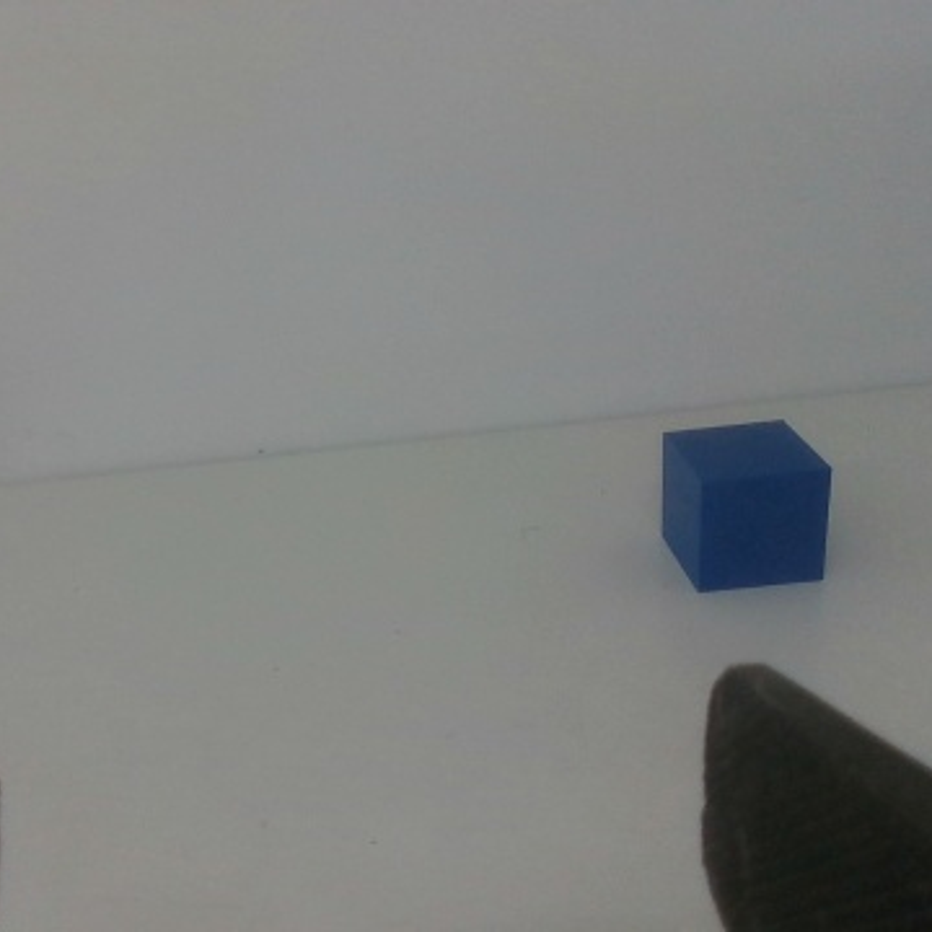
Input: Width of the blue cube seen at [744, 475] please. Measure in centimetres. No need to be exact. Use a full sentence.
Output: A gripper closing on the blue cube seen at [744, 475] needs an opening of about 7 centimetres.
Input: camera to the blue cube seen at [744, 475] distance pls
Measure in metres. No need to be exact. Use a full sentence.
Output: The estimated depth of the blue cube seen at [744, 475] from the camera is 0.46 metres.
